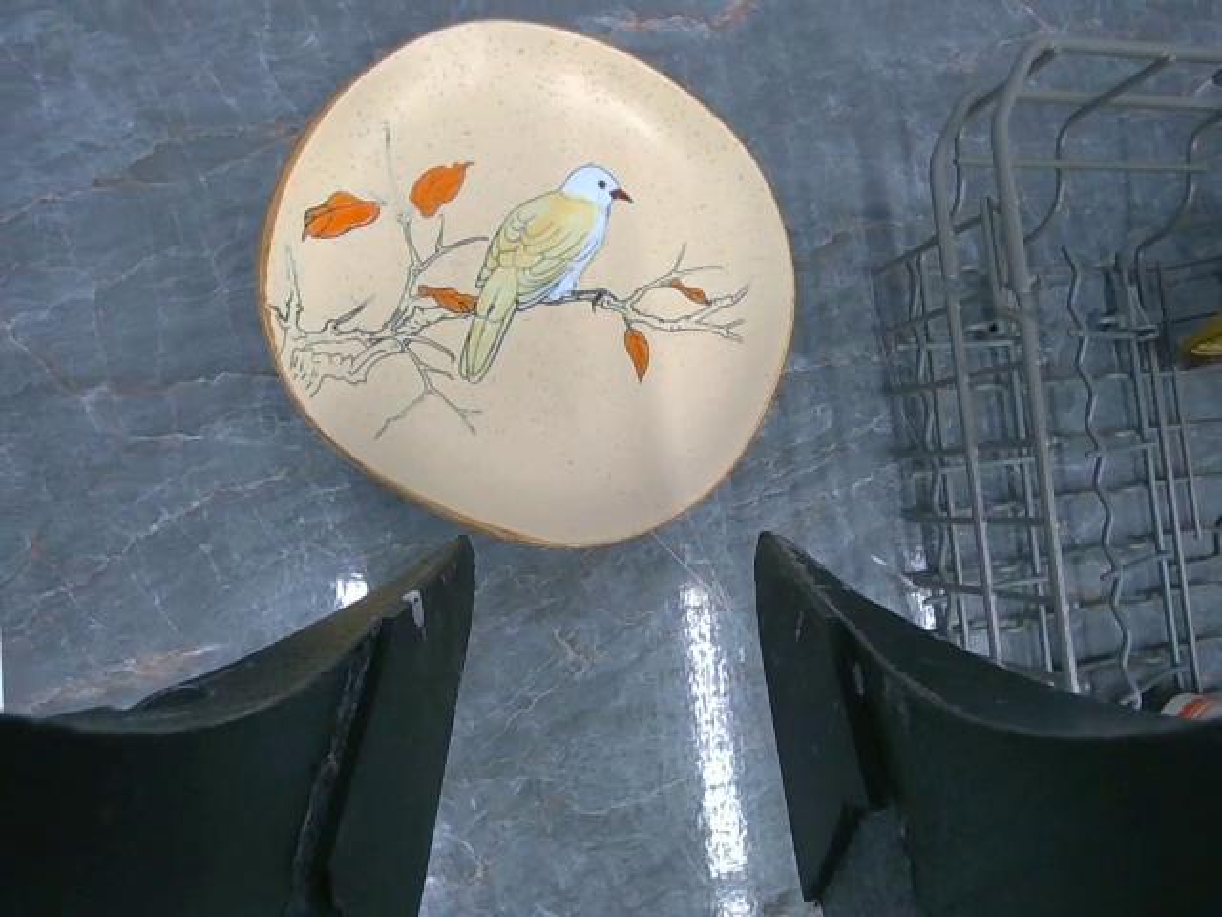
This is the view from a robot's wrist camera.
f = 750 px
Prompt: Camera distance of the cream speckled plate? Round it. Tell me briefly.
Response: Around 30 centimeters.

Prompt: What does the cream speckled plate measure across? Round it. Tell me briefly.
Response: 20 centimeters or so.

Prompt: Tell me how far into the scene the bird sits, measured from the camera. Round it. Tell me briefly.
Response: Roughly 30 centimeters from the viewpoint.

